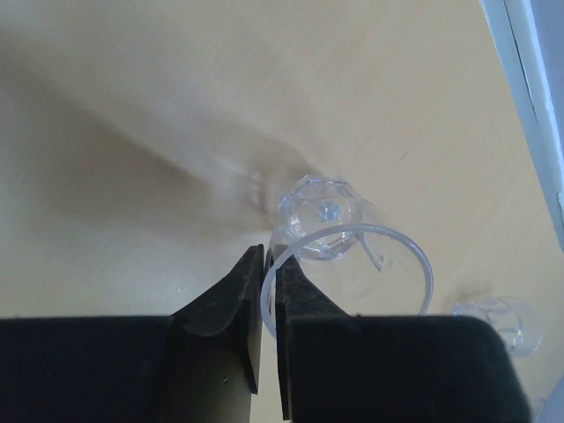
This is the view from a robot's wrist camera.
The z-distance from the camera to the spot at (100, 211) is 0.148 m.
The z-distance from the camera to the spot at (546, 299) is 0.504 m.
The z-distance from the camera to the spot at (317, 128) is 0.191 m.
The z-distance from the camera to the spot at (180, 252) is 0.175 m.
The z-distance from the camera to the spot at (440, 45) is 0.216 m.
